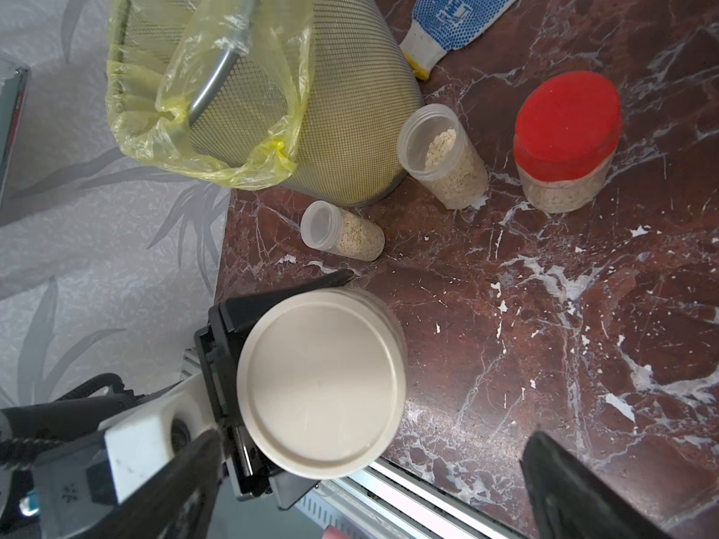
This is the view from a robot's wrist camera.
Query: Determine whether point (495, 134) is positioned farther from the camera than the beige lid near (322, 387). (yes/no)
Result: yes
Query: Could you estimate how far point (626, 124) is from the camera? Tell me briefly.
Result: That's 11.8 inches.
Query: Checking: how far is point (528, 456) from my camera right now? Tell me briefly.
Result: Close to 3.6 inches.
Query: Report the depth value at point (425, 428). Tell me briefly.
Result: The depth is 15.3 inches.
Query: Where along the depth axis is point (101, 333), counting from the camera? Tell me briefly.
Result: 23.8 inches, roughly.
Query: What's the distance to point (365, 344) from the camera position? Tell me briefly.
Result: Around 5.5 inches.
Query: How far is point (677, 128) from me, looking through this camera? Tell me briefly.
Result: The depth is 10.9 inches.
